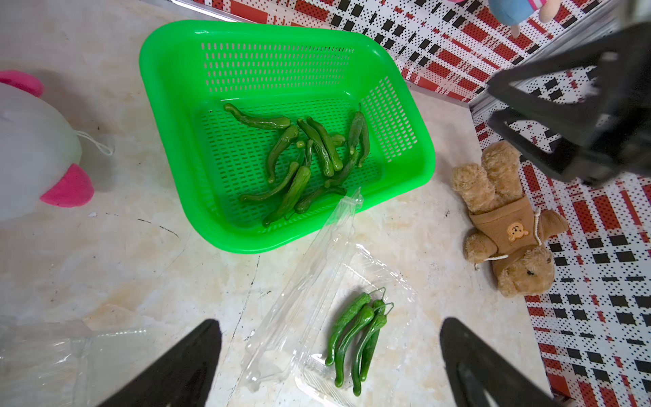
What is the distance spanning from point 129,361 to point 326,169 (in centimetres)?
32.4

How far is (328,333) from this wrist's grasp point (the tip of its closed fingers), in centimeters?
26.7

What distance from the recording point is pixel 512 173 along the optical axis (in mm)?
475

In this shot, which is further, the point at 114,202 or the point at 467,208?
the point at 467,208

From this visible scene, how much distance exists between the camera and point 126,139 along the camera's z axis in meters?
0.290

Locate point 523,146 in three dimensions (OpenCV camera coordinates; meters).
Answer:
(0.188, -0.050, 0.222)

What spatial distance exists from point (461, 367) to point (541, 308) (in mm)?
725

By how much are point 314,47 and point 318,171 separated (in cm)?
18.3

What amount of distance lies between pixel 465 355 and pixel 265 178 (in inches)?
12.56

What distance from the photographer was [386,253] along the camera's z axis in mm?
409

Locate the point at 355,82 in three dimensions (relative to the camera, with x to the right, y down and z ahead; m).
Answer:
(0.053, -0.221, 0.457)

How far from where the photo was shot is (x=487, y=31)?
0.530 m

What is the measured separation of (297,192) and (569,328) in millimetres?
702

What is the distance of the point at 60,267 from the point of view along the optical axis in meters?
0.234

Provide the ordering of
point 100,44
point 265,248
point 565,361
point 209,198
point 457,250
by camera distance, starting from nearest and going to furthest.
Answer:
point 265,248
point 209,198
point 100,44
point 457,250
point 565,361

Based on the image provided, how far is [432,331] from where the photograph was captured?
15.87 inches

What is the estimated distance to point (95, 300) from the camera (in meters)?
0.238

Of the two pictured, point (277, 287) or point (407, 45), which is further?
point (407, 45)

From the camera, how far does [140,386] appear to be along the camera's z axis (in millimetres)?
61

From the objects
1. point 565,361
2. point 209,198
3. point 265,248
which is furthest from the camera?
point 565,361

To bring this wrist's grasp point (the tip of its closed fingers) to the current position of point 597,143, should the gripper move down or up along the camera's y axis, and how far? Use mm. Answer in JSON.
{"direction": "up", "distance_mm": 85}

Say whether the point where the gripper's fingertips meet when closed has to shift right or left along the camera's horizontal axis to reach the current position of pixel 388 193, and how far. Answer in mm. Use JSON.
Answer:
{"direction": "right", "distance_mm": 83}

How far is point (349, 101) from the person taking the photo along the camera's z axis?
0.475 metres

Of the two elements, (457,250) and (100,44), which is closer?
(100,44)

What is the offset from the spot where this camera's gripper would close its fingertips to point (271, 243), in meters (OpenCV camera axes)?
(-0.059, -0.010, 0.139)

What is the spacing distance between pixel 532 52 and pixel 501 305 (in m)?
0.591

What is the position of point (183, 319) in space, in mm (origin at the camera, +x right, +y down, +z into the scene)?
(-169, 128, 264)
